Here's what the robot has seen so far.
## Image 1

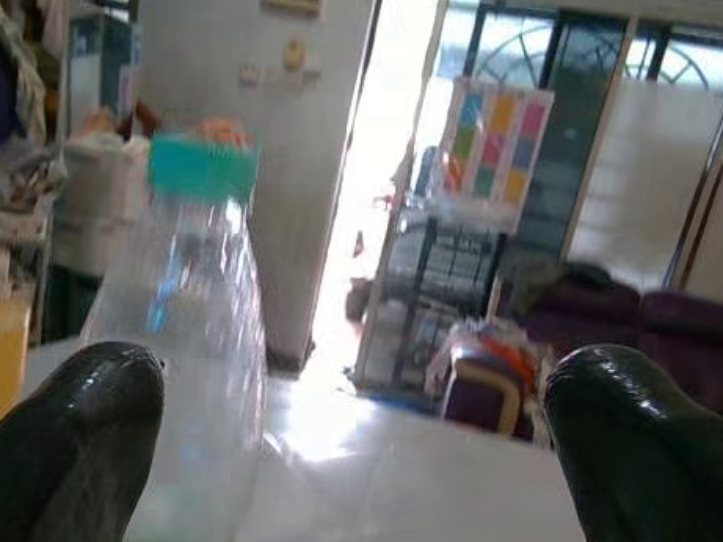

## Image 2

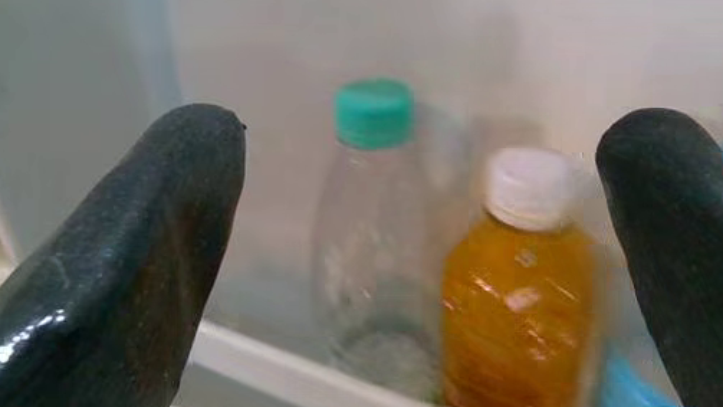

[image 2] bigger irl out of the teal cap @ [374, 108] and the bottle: the bottle
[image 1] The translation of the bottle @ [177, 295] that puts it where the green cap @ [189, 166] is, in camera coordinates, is 0.3 cm to the right, 3.7 cm up and 0.2 cm forward.
